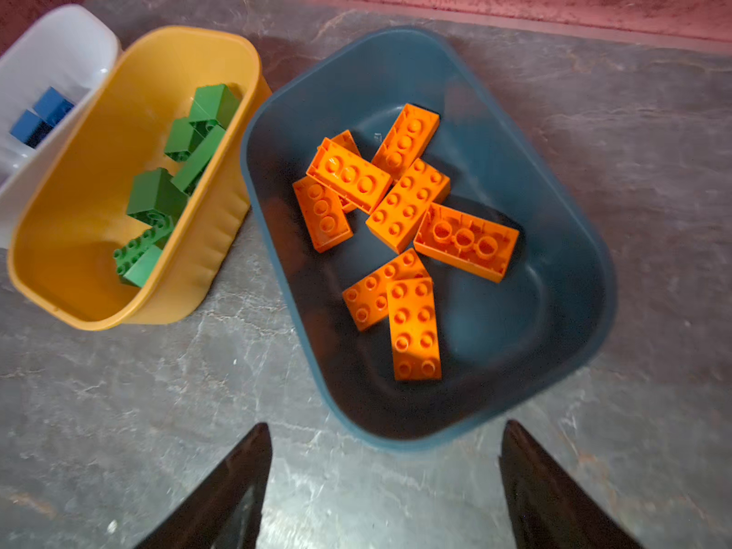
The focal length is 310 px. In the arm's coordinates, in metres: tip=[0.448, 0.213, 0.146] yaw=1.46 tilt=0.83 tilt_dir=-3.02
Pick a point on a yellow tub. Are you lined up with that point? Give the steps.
Yellow tub: pixel (73, 227)
Spot straight below the gripper: (417, 412)
Error right in the image: about -0.311 m
Error up in the image: about 0.144 m
Image right, in the arm's axes = (cos(yaw), sin(yaw)) = (cos(1.46), sin(1.46)) = (0.111, 0.994)
Image up, in the arm's axes = (-sin(yaw), cos(yaw)) = (-0.994, 0.111)
Move = error right * image right + error up * image up = -0.311 * (0.111, 0.994) + 0.144 * (-0.994, 0.111) = (-0.178, -0.293) m
Target = tip + move = (0.448, 0.213) + (-0.178, -0.293) = (0.270, -0.080) m
Distance to move = sqrt((-0.178)^2 + (-0.293)^2) = 0.343 m
Lined up (within 0.02 m)? 0.343 >= 0.02, so no
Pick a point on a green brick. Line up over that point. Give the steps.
Green brick: pixel (155, 202)
Spot straight below the gripper: (417, 412)
Error right in the image: about -0.221 m
Error up in the image: about 0.156 m
Image right, in the arm's axes = (cos(yaw), sin(yaw)) = (cos(1.46), sin(1.46)) = (0.111, 0.994)
Image up, in the arm's axes = (-sin(yaw), cos(yaw)) = (-0.994, 0.111)
Move = error right * image right + error up * image up = -0.221 * (0.111, 0.994) + 0.156 * (-0.994, 0.111) = (-0.180, -0.202) m
Target = tip + move = (0.448, 0.213) + (-0.180, -0.202) = (0.268, 0.011) m
Distance to move = sqrt((-0.180)^2 + (-0.202)^2) = 0.271 m
Lined up before moving (within 0.02 m)? 0.271 >= 0.02, so no
